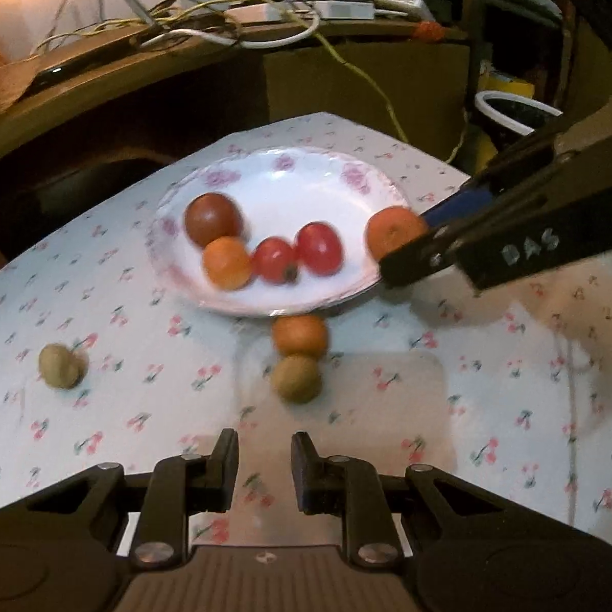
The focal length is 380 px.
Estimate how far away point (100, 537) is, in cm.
6.9
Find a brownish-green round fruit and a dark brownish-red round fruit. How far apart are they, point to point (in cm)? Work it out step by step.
Brownish-green round fruit: pixel (296, 378), depth ≈ 18.6 cm
Dark brownish-red round fruit: pixel (213, 219), depth ≈ 23.4 cm
Offset across the image ≈ 11.0 cm
Depth offset = 23.4 − 18.6 = 4.8 cm
Total distance = √(offset across the image² + depth offset²) = √(11.0² + 4.8²) = 12.0 cm
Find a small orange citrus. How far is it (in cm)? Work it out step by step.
Pixel: (226, 262)
Opposite edges: (220, 238), (233, 290)
Size in pixels = √((233 − 220)² + (290 − 238)²) = 54 px
True size ≈ 3.3 cm
Depth = focal length × true size / size in pixels = 380 × 3.3 / 54 = 23.2 cm
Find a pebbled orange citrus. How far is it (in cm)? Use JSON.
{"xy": [394, 231], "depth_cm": 17.4}
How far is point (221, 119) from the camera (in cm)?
43.2
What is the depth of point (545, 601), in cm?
3.6
